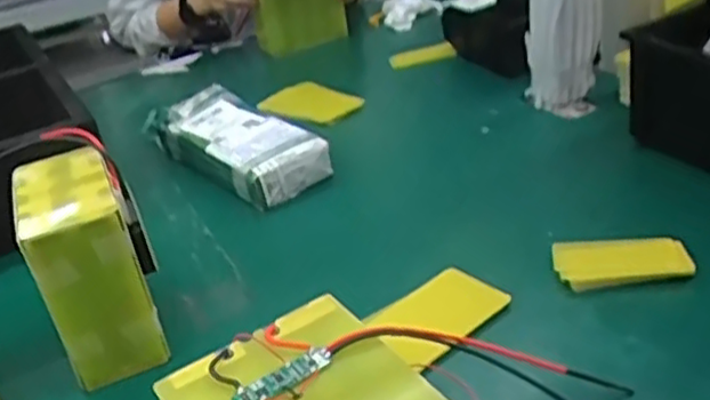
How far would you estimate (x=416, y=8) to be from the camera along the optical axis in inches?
46.48

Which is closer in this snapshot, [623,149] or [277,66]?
[623,149]

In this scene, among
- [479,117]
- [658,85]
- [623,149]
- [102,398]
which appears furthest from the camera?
[479,117]

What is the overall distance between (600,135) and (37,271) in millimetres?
606

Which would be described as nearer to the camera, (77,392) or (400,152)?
(77,392)

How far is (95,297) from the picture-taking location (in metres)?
0.560

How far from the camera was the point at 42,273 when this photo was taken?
53.9 centimetres

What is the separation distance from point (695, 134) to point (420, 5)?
0.532 meters

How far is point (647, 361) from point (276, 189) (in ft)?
1.330

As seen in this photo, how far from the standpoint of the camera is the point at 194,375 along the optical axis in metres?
0.464

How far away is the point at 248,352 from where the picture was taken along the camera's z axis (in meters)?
0.473

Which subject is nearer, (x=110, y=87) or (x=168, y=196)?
(x=168, y=196)

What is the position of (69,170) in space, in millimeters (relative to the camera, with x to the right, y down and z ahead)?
(-230, -23, 604)

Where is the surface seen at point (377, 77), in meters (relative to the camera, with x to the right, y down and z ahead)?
(0.033, -0.183, 1.118)

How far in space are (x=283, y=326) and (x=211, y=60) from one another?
0.871 m

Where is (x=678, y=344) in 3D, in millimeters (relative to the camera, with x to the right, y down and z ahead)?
(235, 105, 544)

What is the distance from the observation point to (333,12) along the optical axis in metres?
1.175

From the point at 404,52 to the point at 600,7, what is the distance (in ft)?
1.321

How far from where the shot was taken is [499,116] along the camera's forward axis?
0.906 m

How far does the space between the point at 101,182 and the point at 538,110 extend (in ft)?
1.754

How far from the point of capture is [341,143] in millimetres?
951

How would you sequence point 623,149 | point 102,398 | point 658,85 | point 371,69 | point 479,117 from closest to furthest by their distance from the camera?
point 102,398 → point 658,85 → point 623,149 → point 479,117 → point 371,69

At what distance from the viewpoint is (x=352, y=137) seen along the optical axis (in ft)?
3.130
